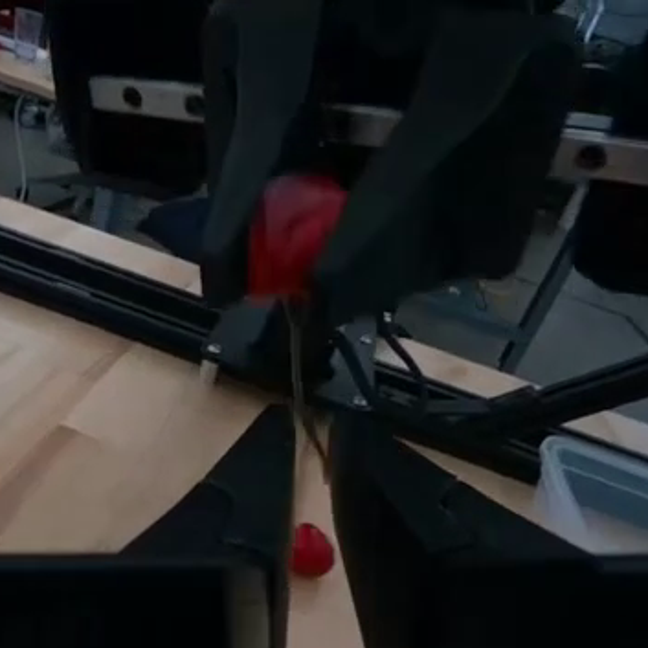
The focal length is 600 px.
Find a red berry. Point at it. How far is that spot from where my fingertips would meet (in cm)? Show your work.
Where the fingertips would meet: at (310, 439), depth ~ 11.0 cm
Red berry: at (311, 542), depth ~ 29.2 cm
Ahead = object depth - fingertip depth = 29.2 - 11.0 = 18.2 cm
Right of the fingertips ~ 1.7 cm
Down from the fingertips ~ 8.3 cm
Total distance = sqrt(ahead**2 + right**2 + down**2) = sqrt(18.2**2 + 1.7**2 + 8.3**2) = 20.1 cm
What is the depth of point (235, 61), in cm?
12.5
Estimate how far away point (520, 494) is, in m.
0.412
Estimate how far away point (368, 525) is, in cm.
7.8
